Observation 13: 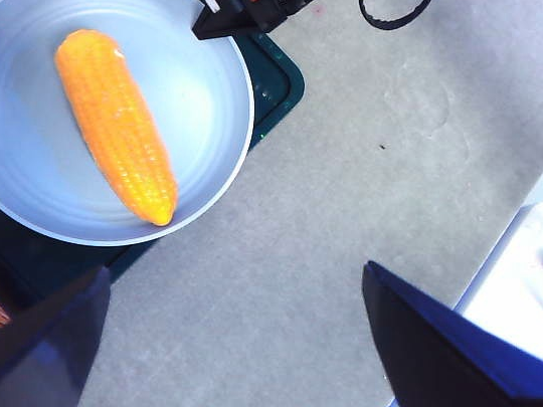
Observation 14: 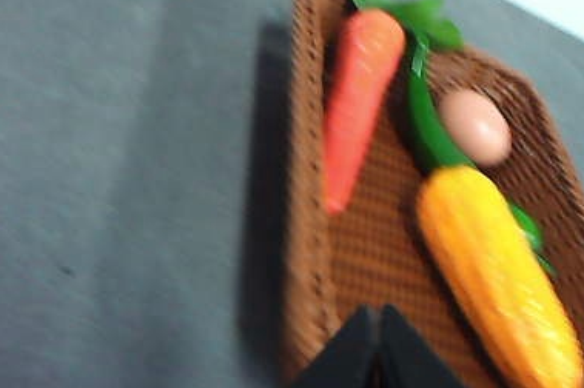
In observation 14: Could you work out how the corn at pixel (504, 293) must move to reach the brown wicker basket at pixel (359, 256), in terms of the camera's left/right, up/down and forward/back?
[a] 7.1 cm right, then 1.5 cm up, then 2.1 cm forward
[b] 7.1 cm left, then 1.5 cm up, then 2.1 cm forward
b
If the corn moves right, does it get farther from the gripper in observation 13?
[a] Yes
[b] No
b
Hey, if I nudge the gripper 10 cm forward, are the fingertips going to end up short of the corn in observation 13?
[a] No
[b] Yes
b
